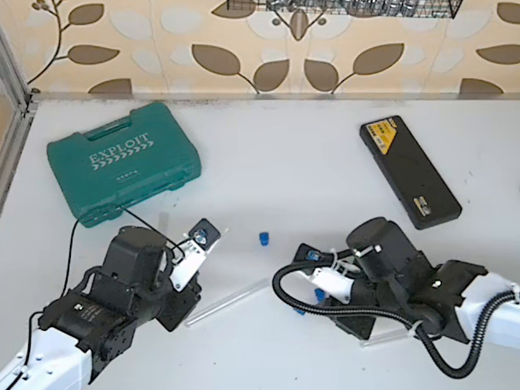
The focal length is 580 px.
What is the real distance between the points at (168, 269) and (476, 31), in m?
0.772
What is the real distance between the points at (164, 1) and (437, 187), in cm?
61.2
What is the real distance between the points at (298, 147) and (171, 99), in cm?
30.0
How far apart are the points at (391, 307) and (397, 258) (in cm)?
7.1
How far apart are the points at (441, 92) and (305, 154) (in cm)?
35.9
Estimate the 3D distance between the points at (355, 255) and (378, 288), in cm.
6.9
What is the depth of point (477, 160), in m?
1.118
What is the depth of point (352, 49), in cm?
117.0
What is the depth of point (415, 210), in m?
1.023
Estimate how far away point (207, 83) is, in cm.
124.1
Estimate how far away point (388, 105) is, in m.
1.219
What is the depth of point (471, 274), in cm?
63.0
